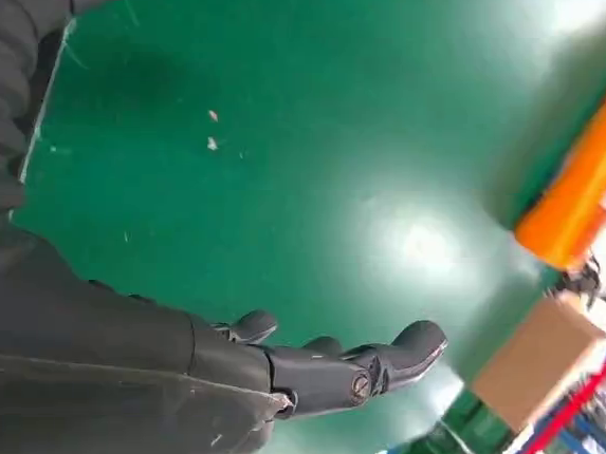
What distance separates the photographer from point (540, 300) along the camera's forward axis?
0.78 meters

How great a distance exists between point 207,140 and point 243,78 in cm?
3.5

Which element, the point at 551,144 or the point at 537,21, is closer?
the point at 537,21

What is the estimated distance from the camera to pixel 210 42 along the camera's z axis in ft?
0.66

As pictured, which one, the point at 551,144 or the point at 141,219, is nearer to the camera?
the point at 141,219

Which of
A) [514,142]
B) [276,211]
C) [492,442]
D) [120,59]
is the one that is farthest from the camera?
[492,442]

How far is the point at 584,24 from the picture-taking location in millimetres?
363

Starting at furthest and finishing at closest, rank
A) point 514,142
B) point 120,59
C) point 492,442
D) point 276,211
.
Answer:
1. point 492,442
2. point 514,142
3. point 276,211
4. point 120,59

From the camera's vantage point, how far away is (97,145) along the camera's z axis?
20.0 centimetres

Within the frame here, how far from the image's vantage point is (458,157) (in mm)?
373

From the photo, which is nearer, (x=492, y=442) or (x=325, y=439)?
(x=325, y=439)

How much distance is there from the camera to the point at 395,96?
0.29 m

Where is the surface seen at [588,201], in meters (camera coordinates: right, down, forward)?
(0.298, -0.027, 0.455)

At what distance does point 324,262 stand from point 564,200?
293 mm

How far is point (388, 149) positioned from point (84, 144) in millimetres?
191

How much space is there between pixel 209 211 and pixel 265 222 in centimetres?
4.2

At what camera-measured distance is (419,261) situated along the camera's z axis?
0.44 m

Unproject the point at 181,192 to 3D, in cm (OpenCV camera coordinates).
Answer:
(-6.2, -1.8, 23.9)

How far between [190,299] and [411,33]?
8.22 inches

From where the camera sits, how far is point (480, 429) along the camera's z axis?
237.4cm

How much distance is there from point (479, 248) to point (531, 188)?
89 millimetres

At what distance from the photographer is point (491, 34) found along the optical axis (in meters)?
0.30

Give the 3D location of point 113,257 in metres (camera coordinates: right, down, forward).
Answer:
(-0.096, 0.015, 0.239)
